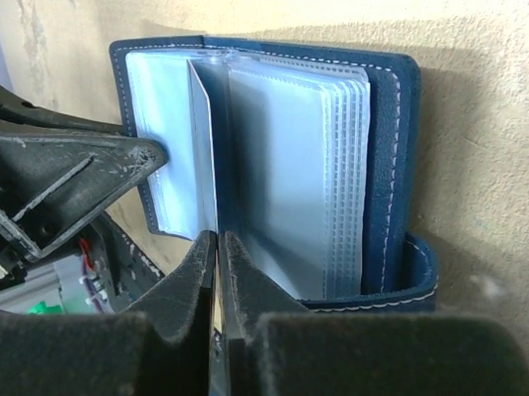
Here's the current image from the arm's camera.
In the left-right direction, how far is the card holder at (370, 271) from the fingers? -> 4.2 cm right
